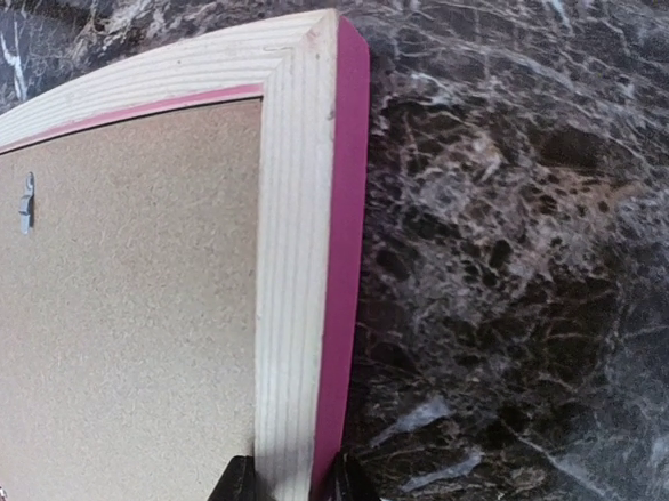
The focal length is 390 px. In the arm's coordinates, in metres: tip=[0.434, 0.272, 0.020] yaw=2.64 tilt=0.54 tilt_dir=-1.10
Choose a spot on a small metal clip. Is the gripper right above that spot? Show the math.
Small metal clip: pixel (27, 200)
Spot straight below the gripper: (307, 457)
Offset right in the image ~ -0.121 m
Offset up in the image ~ 0.076 m
Image right, in the arm's axes = (cos(yaw), sin(yaw)) = (cos(2.64), sin(2.64)) = (-0.877, 0.481)
Image up, in the arm's axes = (-sin(yaw), cos(yaw)) = (-0.481, -0.877)
Move = offset right * image right + offset up * image up = -0.121 * (-0.877, 0.481) + 0.076 * (-0.481, -0.877) = (0.070, -0.125) m
New position = tip + move = (0.434, 0.272) + (0.070, -0.125) = (0.504, 0.147) m
Length of the move = sqrt(0.070**2 + (-0.125)**2) = 0.143 m
Lined up (within 0.02 m)? 0.143 >= 0.02, so no
